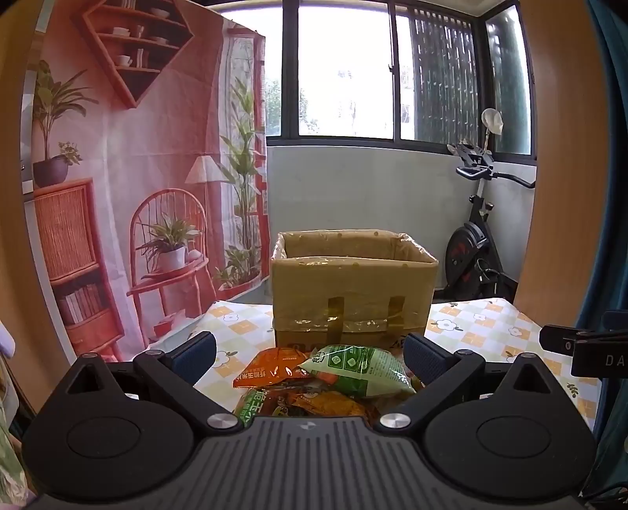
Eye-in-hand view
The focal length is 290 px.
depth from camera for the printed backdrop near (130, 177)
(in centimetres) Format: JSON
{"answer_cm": 86.9}
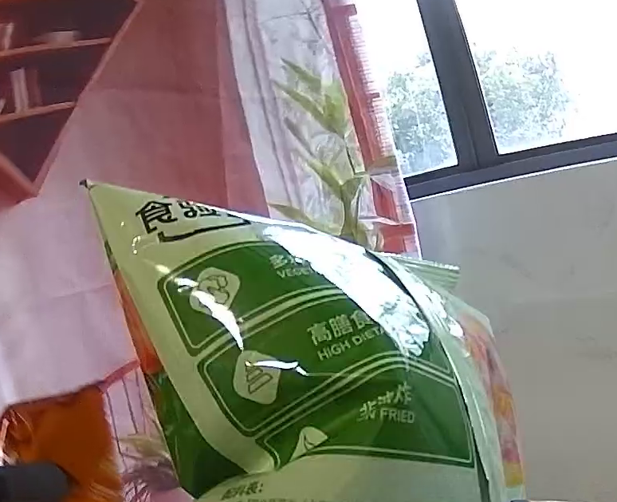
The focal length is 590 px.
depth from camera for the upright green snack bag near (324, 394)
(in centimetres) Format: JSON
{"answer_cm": 9.4}
